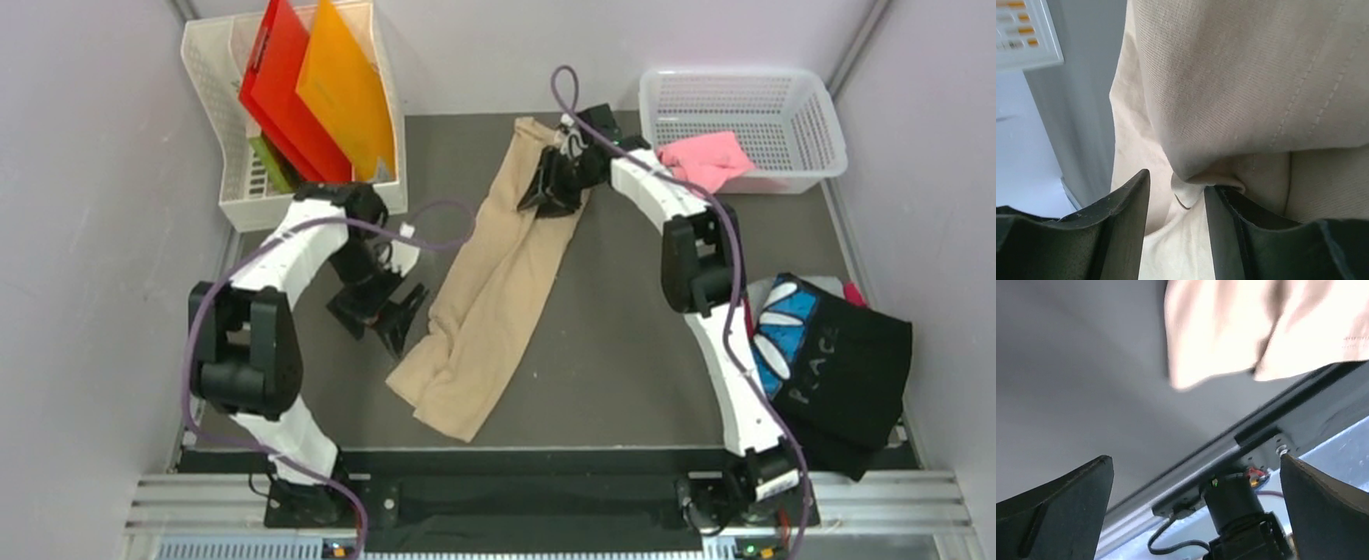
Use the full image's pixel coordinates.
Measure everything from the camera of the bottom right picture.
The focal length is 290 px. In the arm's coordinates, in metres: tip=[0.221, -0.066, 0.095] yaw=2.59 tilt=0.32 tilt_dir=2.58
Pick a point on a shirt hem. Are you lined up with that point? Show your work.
Shirt hem: at (1355, 347)
Going straight down, the gripper lands at: (1156, 361)
Gap right in the image ≈ 0.165 m
Gap up in the image ≈ -0.017 m (as if seen from straight overhead; perspective puts the point's pixel above the landing spot)
Image right, in the arm's axes = (cos(yaw), sin(yaw)) = (cos(2.59), sin(2.59)) = (-0.852, 0.524)
Image up, in the arm's axes = (-sin(yaw), cos(yaw)) = (-0.524, -0.852)
Move = gap right * image right + gap up * image up = 0.165 * (-0.852, 0.524) + (-0.017) * (-0.524, -0.852) = (-0.132, 0.101) m
Goal = tip + move = (0.221, -0.066) + (-0.132, 0.101) = (0.089, 0.035) m
Length of the move = sqrt((-0.132)^2 + 0.101^2) = 0.166 m
Lined up (within 0.02 m)? 0.166 >= 0.02, so no
